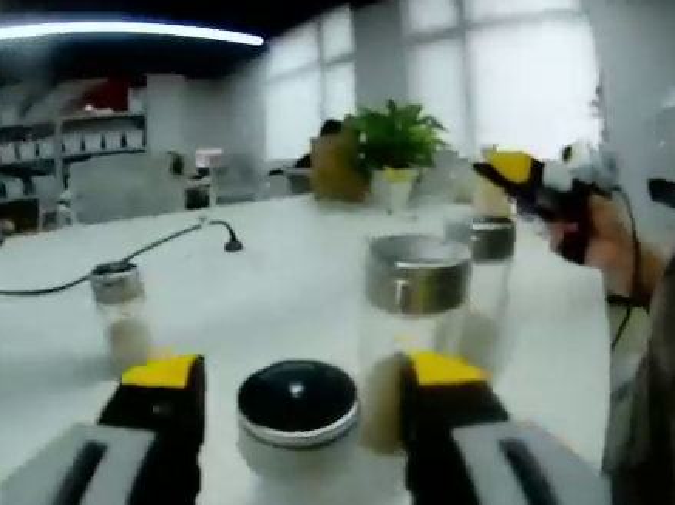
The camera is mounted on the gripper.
Prompt: I'd like to know the distance between the small shaker at [119, 311] and the potted plant at [394, 144].
Response: approx. 981 mm

Prompt: What distance separates the dark shiny round cap at [297, 403] from the camera?
Response: approx. 98 mm

Prompt: Depth reading at the potted plant at [394, 144]?
Response: approx. 1022 mm

Prompt: closer one? the small shaker at [119, 311] / the metal lid at [419, 280]
Response: the metal lid

Prompt: Find the distance between the spot at [135, 142] and the camera.
Response: approx. 4014 mm

Prompt: camera to the spot at [98, 372] distance pls
Response: approx. 208 mm

